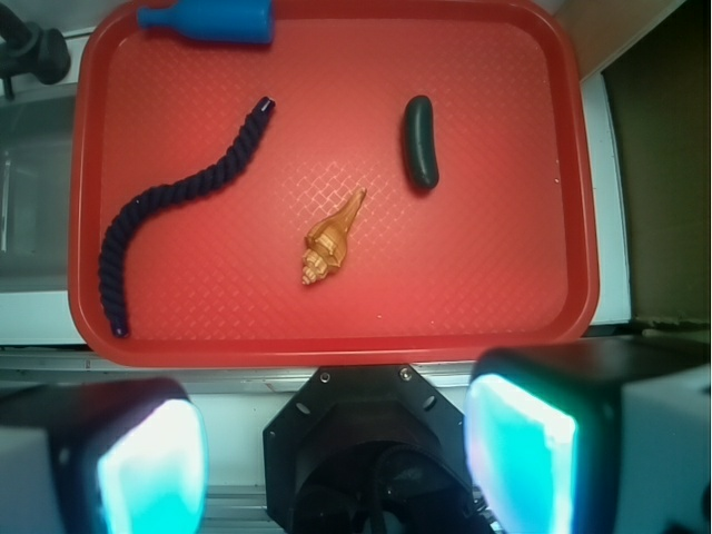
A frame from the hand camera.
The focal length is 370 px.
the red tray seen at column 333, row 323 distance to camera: 11 inches
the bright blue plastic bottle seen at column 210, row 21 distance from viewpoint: 11 inches
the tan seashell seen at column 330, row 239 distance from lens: 10 inches
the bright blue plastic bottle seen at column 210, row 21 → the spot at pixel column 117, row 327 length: 10 inches
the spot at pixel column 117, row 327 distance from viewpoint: 11 inches
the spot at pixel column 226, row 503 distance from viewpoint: 11 inches
